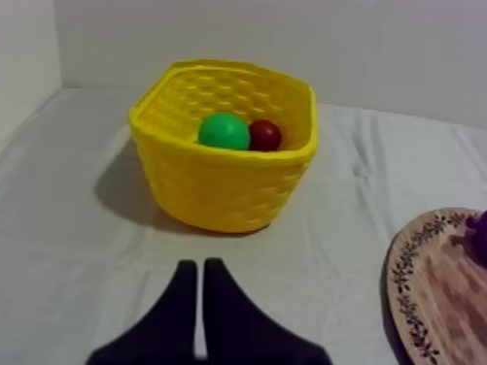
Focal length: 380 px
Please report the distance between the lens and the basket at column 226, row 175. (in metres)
0.332 metres
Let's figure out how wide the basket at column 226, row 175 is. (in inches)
6.8 inches
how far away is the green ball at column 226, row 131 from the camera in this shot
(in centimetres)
45.8 centimetres
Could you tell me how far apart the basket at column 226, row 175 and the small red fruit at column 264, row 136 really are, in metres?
0.173 metres
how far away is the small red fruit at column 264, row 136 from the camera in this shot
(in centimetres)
48.3 centimetres
